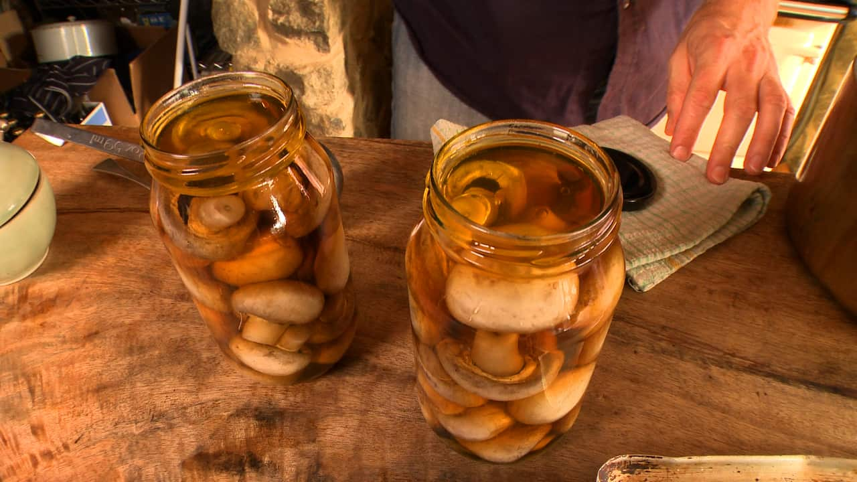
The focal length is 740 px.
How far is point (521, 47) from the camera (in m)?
0.71
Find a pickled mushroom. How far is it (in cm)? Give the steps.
Pixel: (509, 300)
Edges: (446, 296), (576, 302)
Span in the image = sqrt((576 - 446)^2 + (302 - 296)^2) = 130 px
True span ≈ 5.4 cm
Distance = focal length * true span / span in the image = 740 * 5.4 / 130 = 30.7 cm
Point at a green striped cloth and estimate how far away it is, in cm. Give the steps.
Pixel: (673, 203)
Edges: (439, 121), (740, 231)
Span in the image = sqrt((740 - 439)^2 + (231 - 121)^2) = 320 px
True span ≈ 22.0 cm
Distance = focal length * true span / span in the image = 740 * 22.0 / 320 = 50.9 cm
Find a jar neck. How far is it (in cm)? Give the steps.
Pixel: (517, 244)
Edges: (424, 195), (620, 210)
Span in the image = sqrt((620 - 424)^2 + (210 - 195)^2) = 197 px
True span ≈ 8.2 cm
Distance = focal length * true span / span in the image = 740 * 8.2 / 197 = 30.8 cm
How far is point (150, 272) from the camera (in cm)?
49.1
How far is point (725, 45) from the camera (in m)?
0.53
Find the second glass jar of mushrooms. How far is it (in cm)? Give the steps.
Pixel: (513, 283)
Edges: (490, 458), (534, 124)
Span in the image = sqrt((534 - 490)^2 + (458 - 124)^2) = 337 px
True span ≈ 14.9 cm
Distance = focal length * true span / span in the image = 740 * 14.9 / 337 = 32.7 cm
